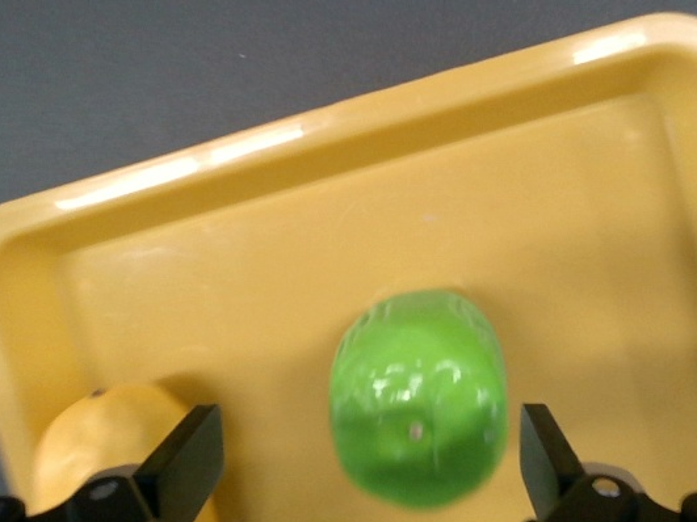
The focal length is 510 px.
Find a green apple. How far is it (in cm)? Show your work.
Location: (419, 415)
Edge pixels: (330, 404), (506, 395)
Size in pixels = sqrt((506 - 330)**2 + (404 - 395)**2) = 176 px
True size ~ 5.8 cm
Depth = focal length * true size / size in pixels = 510 * 5.8 / 176 = 16.8 cm
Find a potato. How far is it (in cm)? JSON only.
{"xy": [96, 445], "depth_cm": 18.3}
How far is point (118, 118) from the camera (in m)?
0.228
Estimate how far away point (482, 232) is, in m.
0.220
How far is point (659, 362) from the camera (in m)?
0.218
